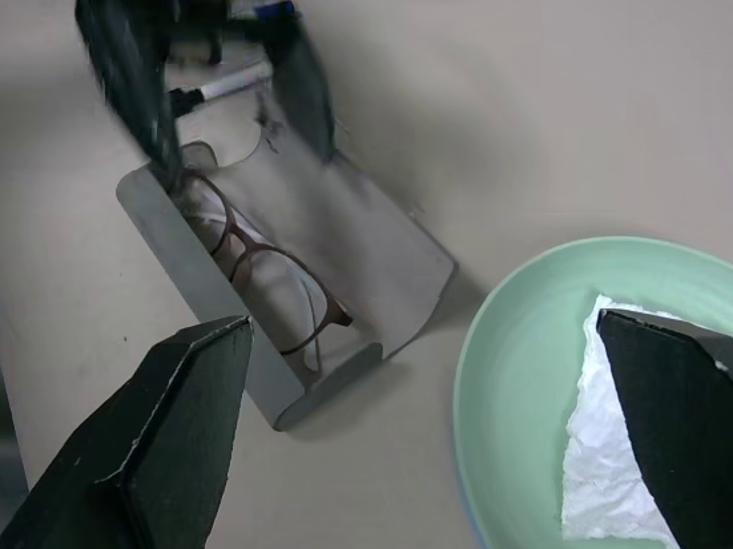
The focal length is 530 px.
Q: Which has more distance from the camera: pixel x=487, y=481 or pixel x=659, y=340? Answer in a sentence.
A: It's pixel x=487, y=481.
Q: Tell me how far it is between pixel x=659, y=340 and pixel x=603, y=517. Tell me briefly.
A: Roughly 15.7 cm in a straight line.
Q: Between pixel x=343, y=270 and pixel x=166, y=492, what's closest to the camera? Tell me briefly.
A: Closer: pixel x=166, y=492
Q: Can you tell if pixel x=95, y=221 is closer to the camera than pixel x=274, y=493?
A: Nope.
